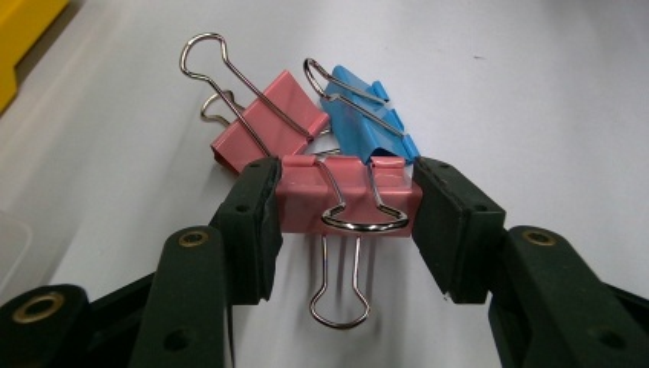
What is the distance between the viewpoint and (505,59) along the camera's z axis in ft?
0.533

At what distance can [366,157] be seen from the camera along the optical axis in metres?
0.119

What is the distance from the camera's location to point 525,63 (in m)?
0.161

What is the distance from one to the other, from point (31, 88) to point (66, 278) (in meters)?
0.103

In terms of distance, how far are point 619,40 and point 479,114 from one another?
9.1 cm

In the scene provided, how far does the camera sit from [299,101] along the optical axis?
0.131 meters

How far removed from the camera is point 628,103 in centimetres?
14.9

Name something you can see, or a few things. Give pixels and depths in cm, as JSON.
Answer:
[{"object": "blue clip", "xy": [368, 118], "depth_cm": 12.4}, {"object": "pink clip", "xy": [348, 197], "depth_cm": 8.6}]

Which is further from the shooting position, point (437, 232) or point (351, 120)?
point (351, 120)

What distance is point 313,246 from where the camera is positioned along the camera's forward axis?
0.122 metres

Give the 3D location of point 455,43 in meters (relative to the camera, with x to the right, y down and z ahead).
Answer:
(0.066, -0.071, 0.168)

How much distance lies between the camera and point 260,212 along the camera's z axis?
75mm

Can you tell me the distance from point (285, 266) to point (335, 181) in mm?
45

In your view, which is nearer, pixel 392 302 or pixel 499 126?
pixel 392 302

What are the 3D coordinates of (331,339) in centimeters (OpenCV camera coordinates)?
(0.2, 5.0, 10.7)

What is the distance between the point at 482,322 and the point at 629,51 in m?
0.158

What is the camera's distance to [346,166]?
9.7cm

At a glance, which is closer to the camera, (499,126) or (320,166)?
(320,166)
